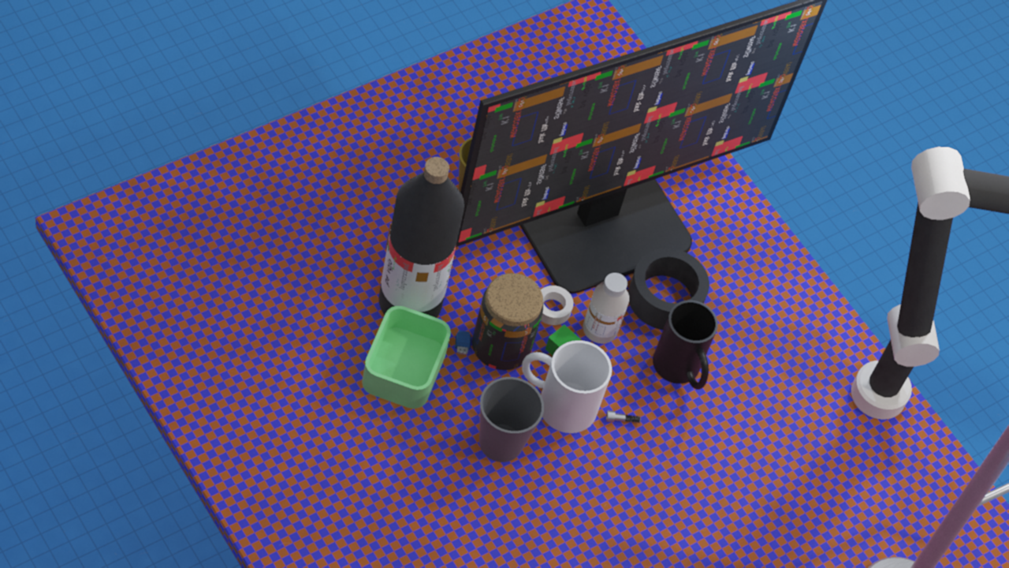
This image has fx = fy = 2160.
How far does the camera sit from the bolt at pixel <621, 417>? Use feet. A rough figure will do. 9ft
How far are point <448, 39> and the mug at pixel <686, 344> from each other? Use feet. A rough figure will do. 5ft
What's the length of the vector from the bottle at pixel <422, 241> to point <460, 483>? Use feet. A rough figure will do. 1ft
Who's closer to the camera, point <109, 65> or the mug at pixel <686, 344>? the mug at pixel <686, 344>
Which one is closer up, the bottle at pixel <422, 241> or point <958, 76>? the bottle at pixel <422, 241>
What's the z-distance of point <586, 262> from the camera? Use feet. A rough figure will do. 10ft
